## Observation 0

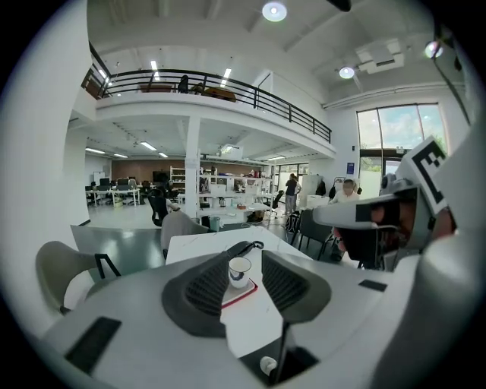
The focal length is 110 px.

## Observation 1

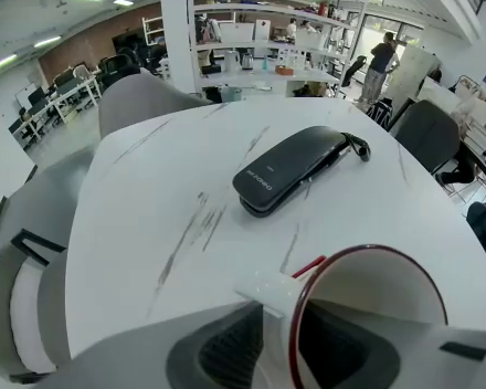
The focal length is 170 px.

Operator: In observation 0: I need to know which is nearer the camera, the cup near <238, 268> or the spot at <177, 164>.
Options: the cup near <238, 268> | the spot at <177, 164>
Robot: the cup near <238, 268>
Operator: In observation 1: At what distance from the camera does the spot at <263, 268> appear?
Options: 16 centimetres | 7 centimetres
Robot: 16 centimetres
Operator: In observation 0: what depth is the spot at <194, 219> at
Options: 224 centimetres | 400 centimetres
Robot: 224 centimetres
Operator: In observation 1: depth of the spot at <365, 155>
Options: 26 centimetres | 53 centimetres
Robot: 26 centimetres
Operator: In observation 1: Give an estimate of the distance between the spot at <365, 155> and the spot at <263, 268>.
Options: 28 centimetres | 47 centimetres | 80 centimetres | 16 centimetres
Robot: 28 centimetres
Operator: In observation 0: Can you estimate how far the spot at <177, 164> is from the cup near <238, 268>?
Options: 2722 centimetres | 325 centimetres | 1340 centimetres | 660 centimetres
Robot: 660 centimetres
